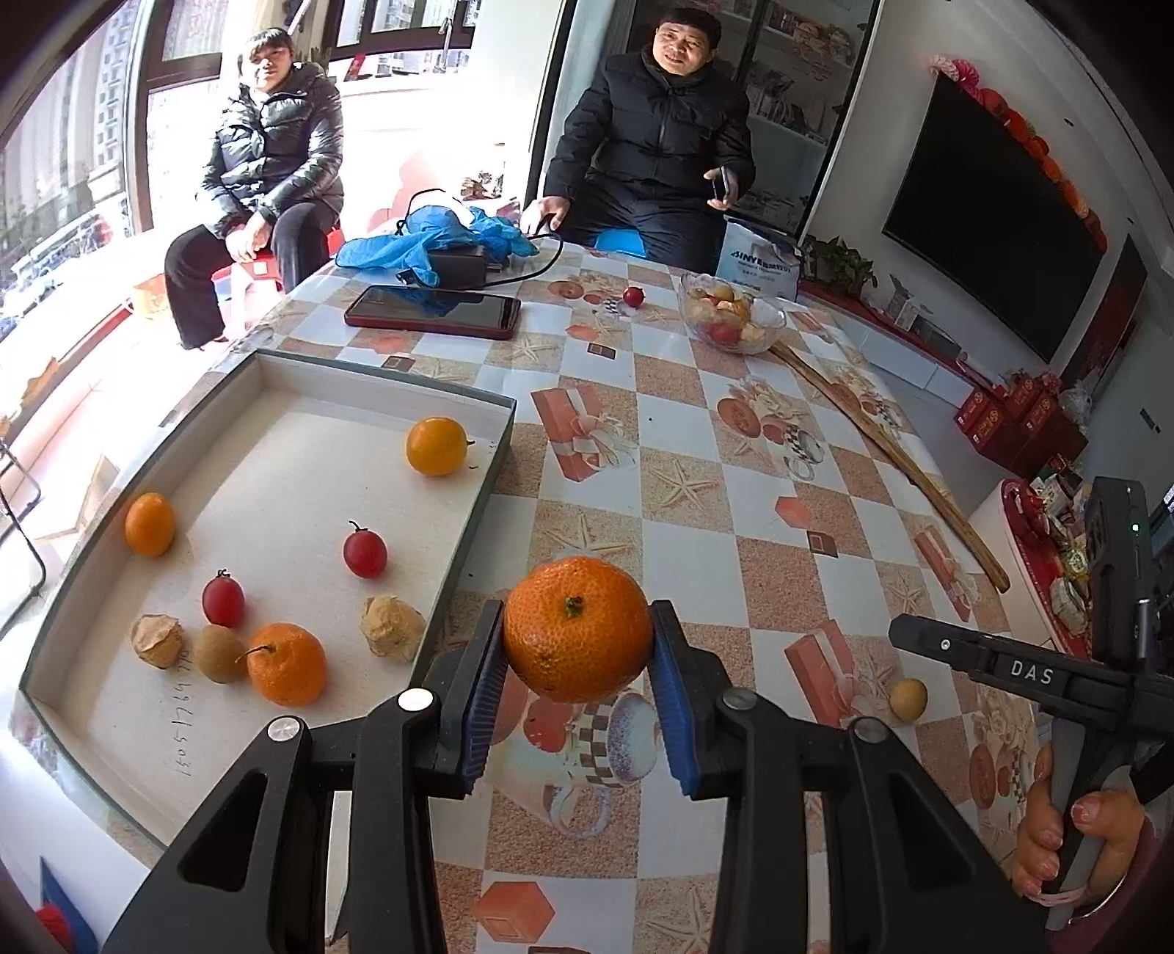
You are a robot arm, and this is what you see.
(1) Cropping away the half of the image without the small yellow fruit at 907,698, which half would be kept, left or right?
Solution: Right.
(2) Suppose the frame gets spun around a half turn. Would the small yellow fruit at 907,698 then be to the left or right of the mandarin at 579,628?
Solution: Left.
